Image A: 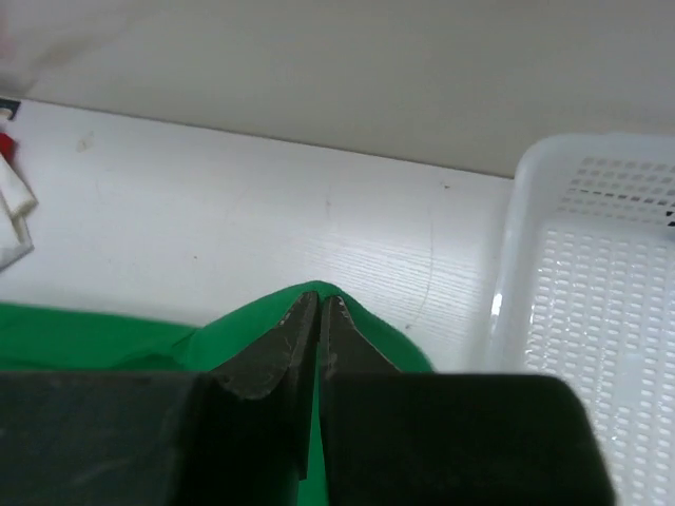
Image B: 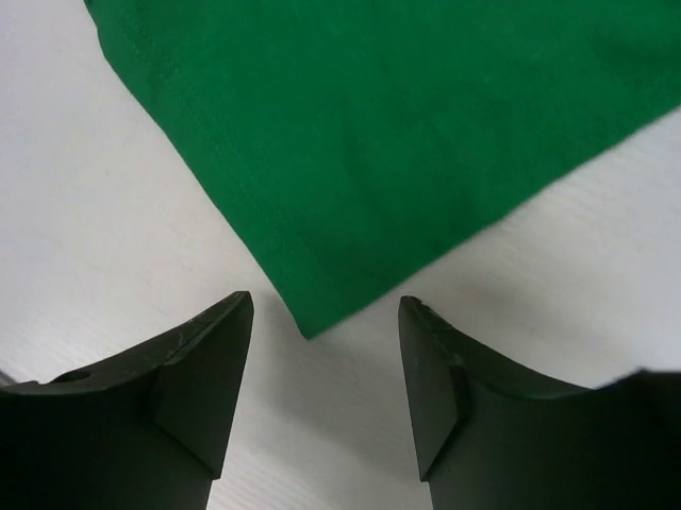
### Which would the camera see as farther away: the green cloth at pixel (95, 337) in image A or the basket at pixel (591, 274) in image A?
The green cloth.

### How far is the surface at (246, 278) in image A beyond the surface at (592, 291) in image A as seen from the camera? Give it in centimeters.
9.0 centimetres.

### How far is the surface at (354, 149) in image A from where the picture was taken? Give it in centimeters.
46.5 centimetres.

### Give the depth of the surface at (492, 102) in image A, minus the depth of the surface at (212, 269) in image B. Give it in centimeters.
14.8 centimetres.

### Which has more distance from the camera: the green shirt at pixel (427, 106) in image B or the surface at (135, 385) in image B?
The green shirt at pixel (427, 106) in image B.

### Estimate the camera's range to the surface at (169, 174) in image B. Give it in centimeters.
17.0 centimetres.

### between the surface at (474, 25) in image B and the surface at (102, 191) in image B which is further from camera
The surface at (102, 191) in image B.

